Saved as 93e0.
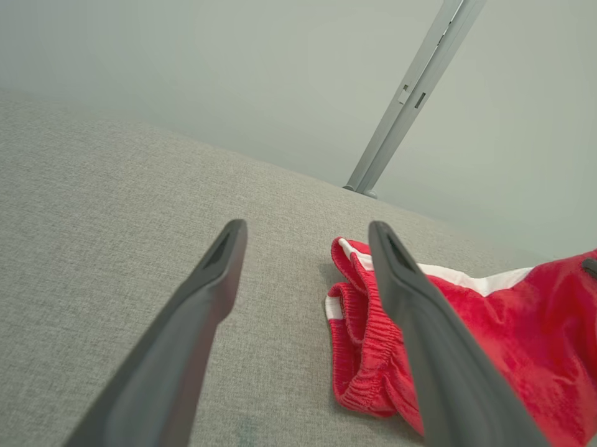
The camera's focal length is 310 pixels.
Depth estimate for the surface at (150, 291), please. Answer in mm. 203
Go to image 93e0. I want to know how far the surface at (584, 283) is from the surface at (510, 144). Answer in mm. 593
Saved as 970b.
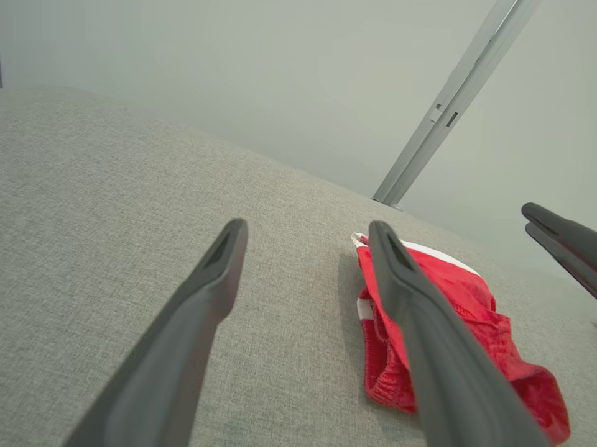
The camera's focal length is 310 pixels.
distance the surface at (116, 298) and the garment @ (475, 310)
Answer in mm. 282
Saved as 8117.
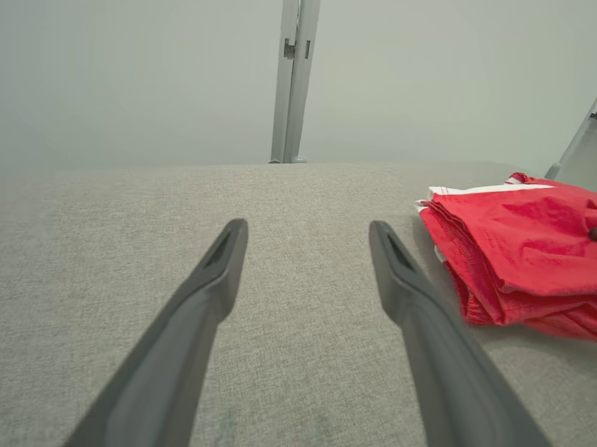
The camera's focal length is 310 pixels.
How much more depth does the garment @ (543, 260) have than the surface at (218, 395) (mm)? 52
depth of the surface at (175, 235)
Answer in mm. 258
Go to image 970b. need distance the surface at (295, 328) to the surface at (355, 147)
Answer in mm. 571
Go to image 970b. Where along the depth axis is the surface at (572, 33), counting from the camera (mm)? 555
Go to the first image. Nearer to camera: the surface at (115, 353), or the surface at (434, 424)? surface at (434, 424)
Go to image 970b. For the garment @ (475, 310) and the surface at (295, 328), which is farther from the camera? garment @ (475, 310)
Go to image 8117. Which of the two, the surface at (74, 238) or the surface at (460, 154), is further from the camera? surface at (460, 154)
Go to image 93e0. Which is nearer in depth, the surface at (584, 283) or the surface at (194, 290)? surface at (194, 290)
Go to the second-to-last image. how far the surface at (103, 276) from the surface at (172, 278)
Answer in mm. 44
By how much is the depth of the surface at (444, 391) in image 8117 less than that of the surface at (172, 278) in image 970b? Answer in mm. 153
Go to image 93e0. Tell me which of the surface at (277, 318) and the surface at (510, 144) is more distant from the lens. surface at (510, 144)
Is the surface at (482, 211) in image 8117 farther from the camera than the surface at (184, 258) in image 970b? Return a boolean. True
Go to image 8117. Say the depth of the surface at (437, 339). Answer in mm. 70
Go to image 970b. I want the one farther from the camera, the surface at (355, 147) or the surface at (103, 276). surface at (355, 147)
